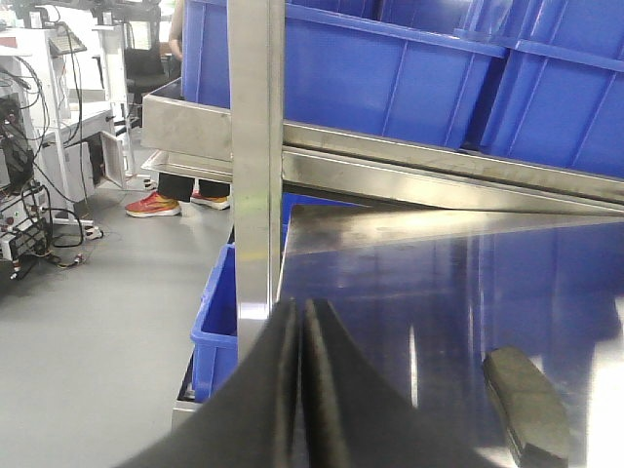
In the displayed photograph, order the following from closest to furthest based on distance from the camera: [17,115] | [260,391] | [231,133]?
[260,391] → [231,133] → [17,115]

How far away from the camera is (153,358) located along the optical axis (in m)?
1.558

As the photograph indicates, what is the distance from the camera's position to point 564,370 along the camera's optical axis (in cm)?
35.8

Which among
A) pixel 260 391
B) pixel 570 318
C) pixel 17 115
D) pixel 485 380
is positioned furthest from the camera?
pixel 17 115

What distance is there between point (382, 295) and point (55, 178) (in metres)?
2.122

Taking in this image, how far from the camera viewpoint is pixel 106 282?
1.964m

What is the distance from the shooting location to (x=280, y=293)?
45.1cm

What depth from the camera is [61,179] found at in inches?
87.20

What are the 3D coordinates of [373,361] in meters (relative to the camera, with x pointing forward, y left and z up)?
(0.360, -0.055, -0.110)

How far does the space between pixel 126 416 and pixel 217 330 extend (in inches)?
24.79

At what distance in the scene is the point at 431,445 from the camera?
6.4 cm

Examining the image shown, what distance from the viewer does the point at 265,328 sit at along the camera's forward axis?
4.09 inches

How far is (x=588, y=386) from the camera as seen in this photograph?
13.51 inches

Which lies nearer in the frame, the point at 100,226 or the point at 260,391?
the point at 260,391

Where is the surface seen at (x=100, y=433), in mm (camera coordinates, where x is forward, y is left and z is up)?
(1299, 534, -586)

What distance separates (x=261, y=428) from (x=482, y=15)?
91.4 centimetres

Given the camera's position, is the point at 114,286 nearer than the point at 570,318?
No

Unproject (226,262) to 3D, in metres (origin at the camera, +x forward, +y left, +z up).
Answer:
(1.041, 0.160, -0.105)

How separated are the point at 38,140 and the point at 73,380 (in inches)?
42.72

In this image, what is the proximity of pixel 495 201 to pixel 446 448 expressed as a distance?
63.6cm

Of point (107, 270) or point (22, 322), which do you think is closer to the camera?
point (22, 322)

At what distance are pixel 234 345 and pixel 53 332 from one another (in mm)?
1130

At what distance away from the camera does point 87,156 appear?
8.229 feet
